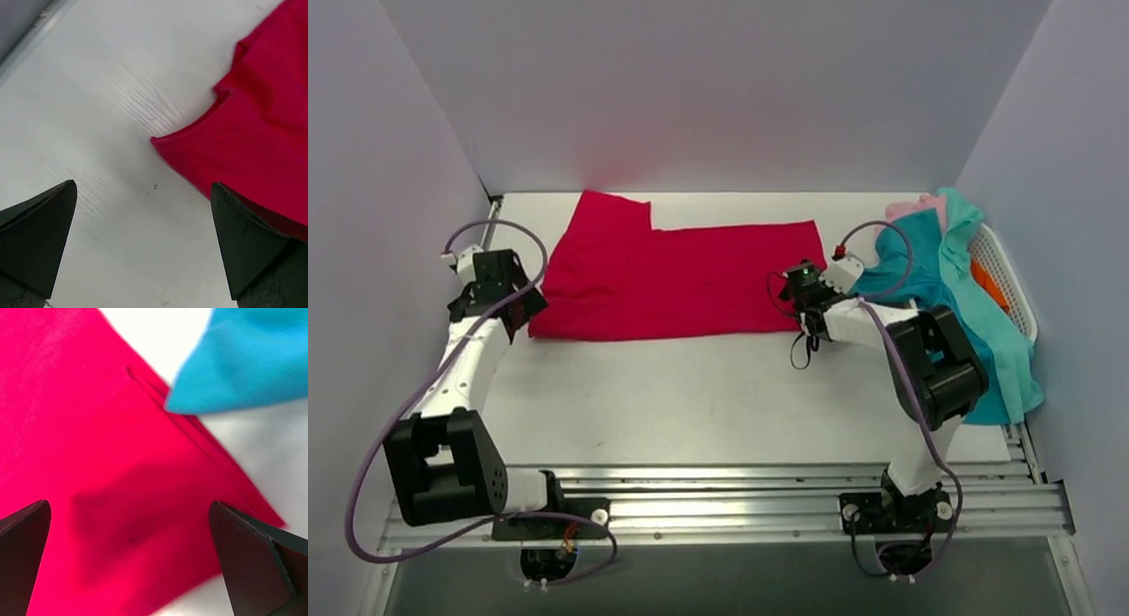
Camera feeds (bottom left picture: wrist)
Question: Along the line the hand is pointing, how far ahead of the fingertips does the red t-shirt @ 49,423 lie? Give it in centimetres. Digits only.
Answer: 5.8

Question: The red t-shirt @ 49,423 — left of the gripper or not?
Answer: Yes

